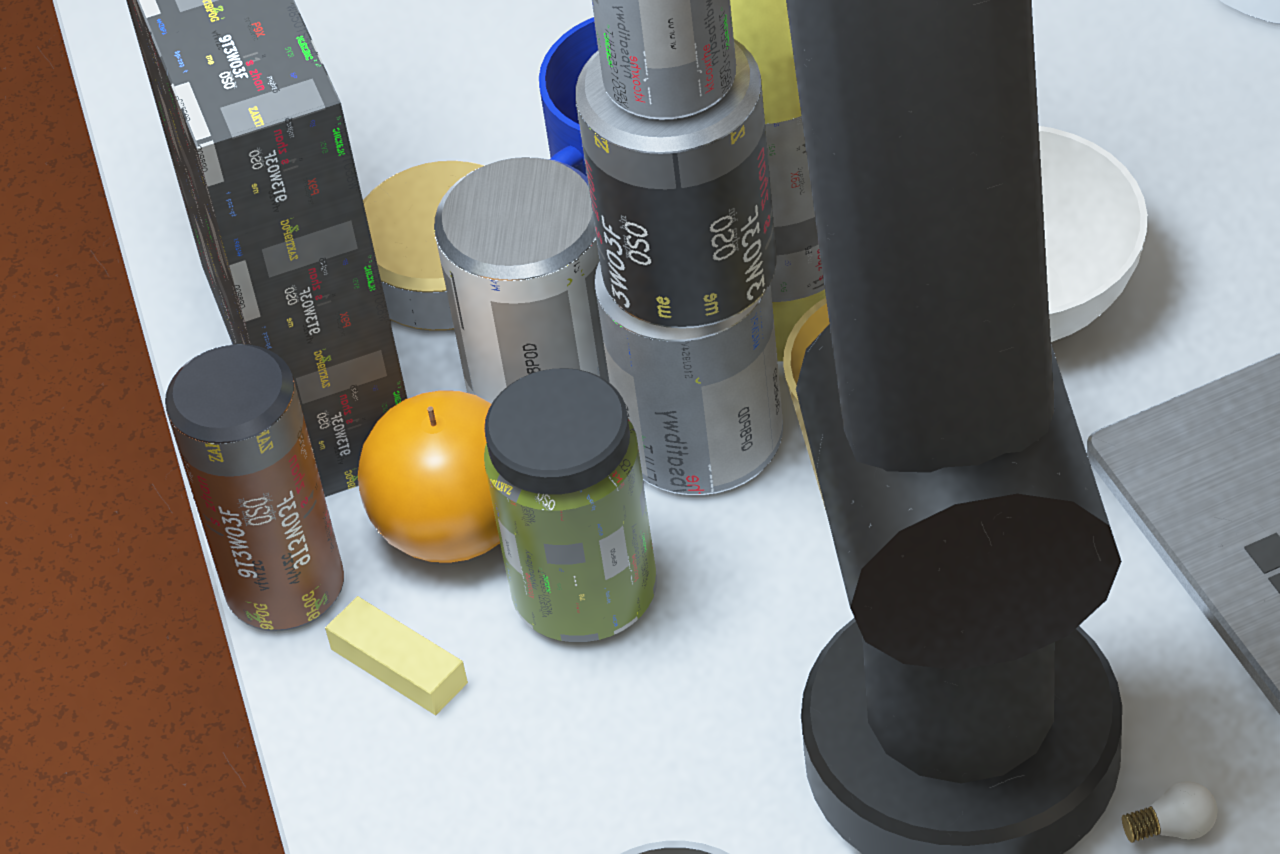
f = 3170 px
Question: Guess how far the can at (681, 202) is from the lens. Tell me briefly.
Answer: The depth is 1.26 metres.

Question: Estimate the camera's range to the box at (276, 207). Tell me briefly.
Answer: I'd say 1.29 metres.

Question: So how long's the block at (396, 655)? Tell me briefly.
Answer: It's about 0.06 metres long.

